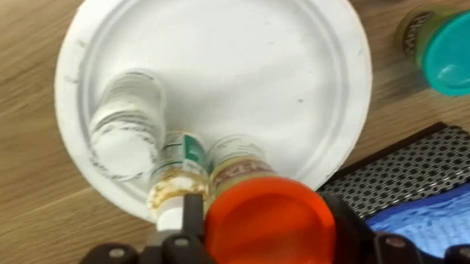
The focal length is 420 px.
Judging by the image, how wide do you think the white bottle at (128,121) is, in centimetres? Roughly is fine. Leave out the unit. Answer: 4
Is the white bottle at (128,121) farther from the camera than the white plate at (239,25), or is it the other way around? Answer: white plate
